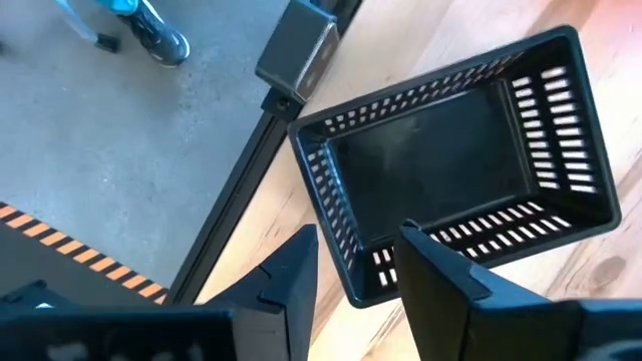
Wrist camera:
Does the black basket near (464, 151) stretch wider than 0.09 m?
[1] No
[2] Yes
Answer: 2
